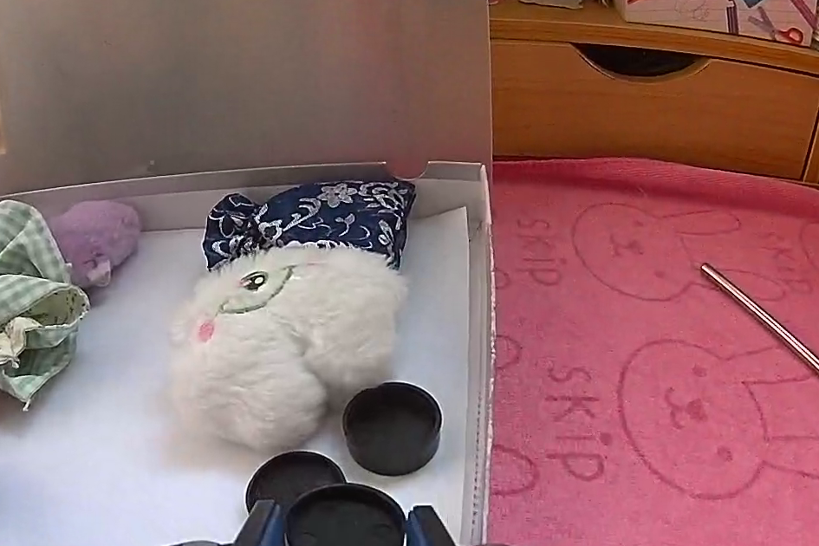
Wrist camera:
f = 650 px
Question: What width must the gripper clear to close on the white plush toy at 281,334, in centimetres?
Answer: That'd be about 7.9 centimetres.

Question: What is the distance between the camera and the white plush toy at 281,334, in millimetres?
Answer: Roughly 221 millimetres.

